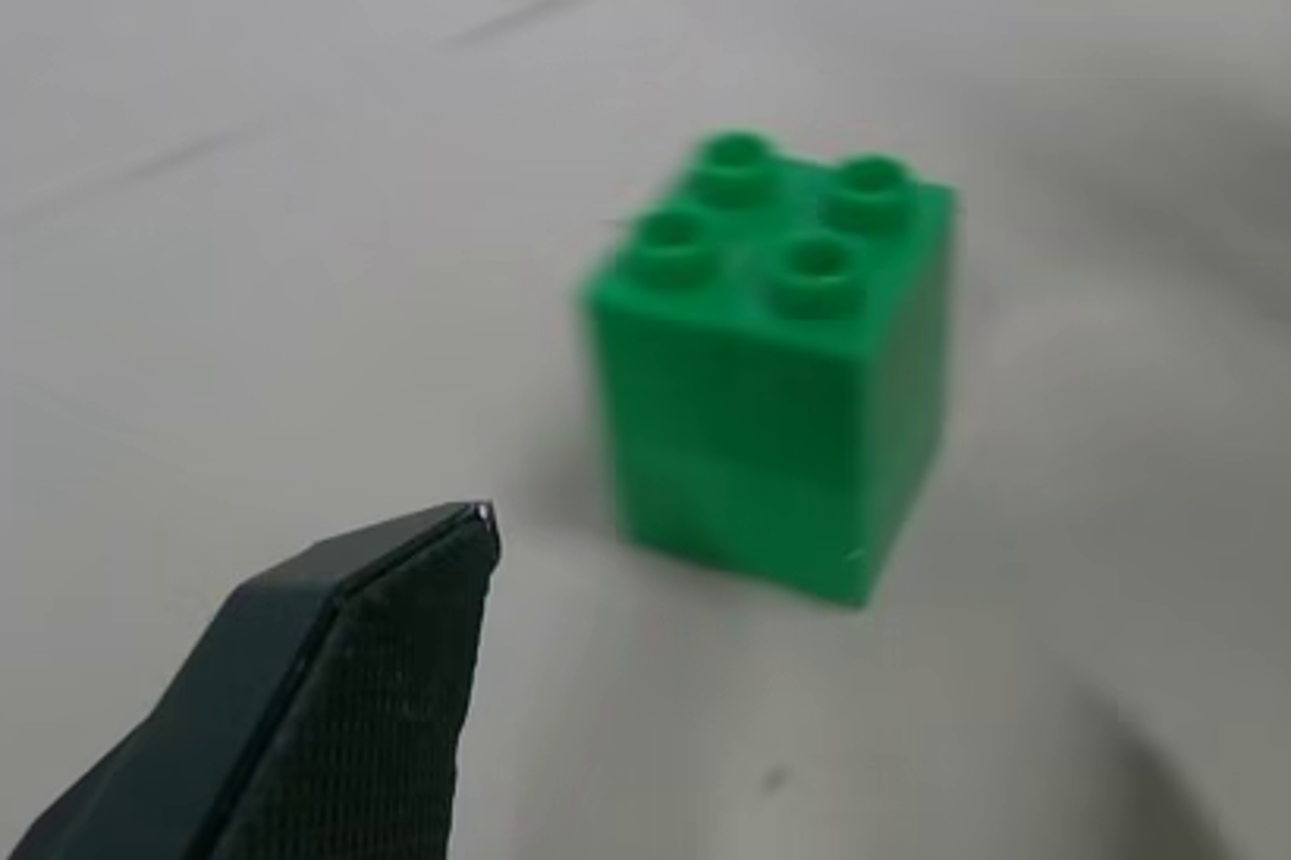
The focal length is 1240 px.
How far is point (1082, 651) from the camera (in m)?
0.129
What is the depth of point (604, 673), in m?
0.128
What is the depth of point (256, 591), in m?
0.077
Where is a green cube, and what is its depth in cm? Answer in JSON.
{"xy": [774, 362], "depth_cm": 11.7}
